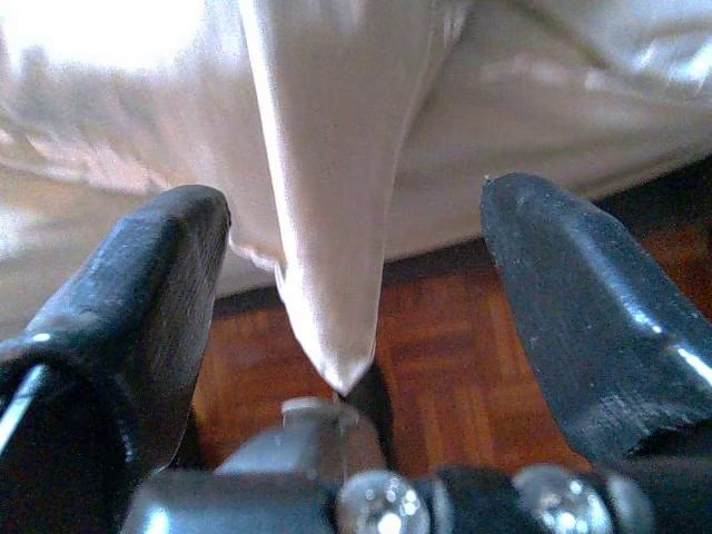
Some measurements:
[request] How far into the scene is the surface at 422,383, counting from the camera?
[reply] Close to 0.65 m.
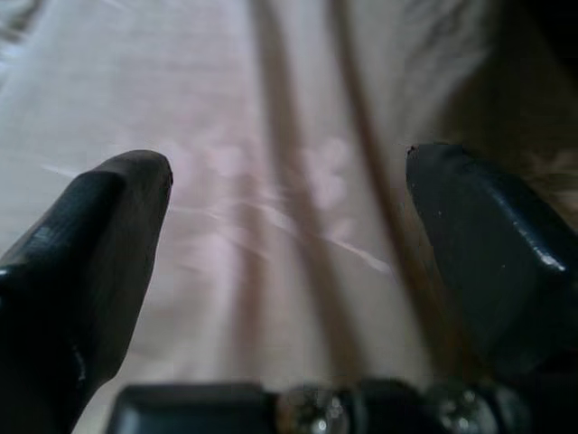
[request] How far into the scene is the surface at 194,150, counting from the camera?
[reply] Close to 0.22 m.
